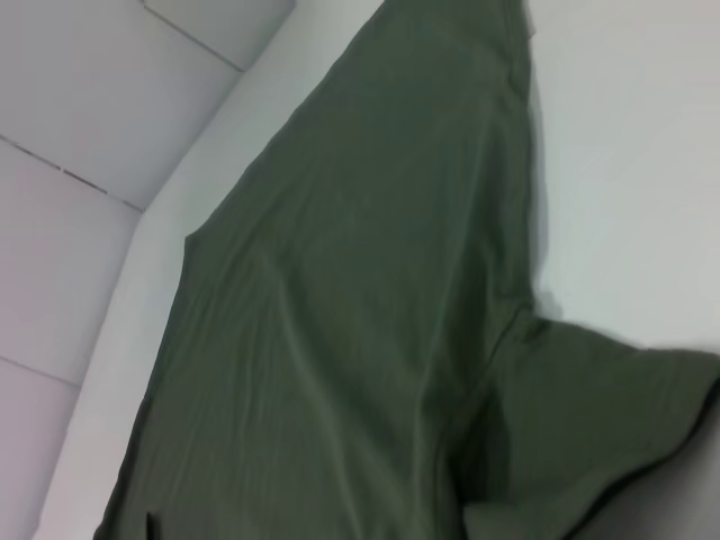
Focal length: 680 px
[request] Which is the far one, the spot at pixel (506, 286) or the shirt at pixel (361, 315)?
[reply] shirt at pixel (361, 315)
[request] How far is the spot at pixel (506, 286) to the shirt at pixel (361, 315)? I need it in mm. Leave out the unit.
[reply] 118
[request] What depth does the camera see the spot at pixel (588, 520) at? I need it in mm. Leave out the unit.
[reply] 215
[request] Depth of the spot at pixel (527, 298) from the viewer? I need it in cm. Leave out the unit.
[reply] 28.8
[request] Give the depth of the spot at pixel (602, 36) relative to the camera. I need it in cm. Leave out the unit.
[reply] 33.4
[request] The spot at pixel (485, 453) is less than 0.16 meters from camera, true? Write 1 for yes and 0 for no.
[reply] 0
